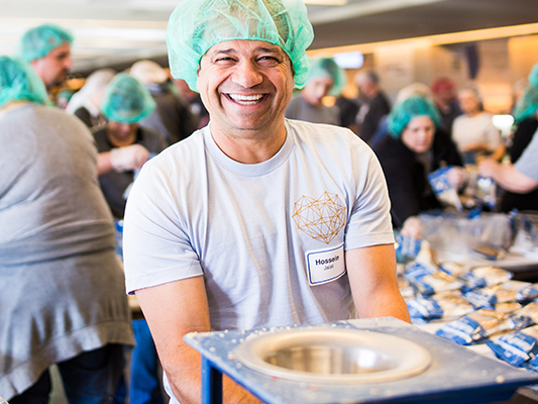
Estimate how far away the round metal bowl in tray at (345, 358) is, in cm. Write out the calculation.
Edge pixels: (236, 349), (430, 361)
Actual span: about 26.9 cm
Apparent span = sqrt((430 - 236)^2 + (361 - 349)^2) = 194 px
Focal length: about 690 px
Distance from the camera = focal length * actual span / apparent span = 690 * 26.9 / 194 = 95.7 cm
